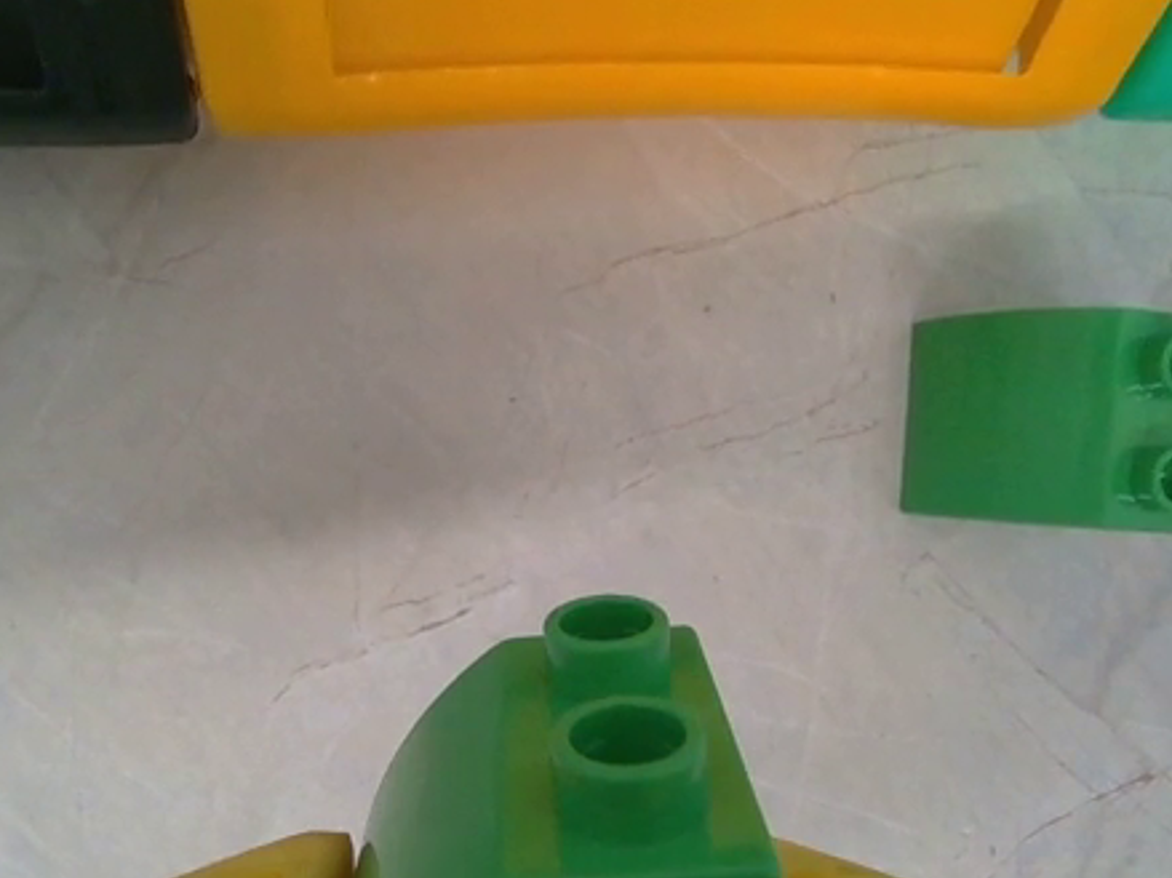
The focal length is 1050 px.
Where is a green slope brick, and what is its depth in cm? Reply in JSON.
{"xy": [1050, 414], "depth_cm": 15.2}
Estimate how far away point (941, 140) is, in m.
0.17
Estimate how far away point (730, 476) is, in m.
0.17
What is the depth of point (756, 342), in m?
0.17
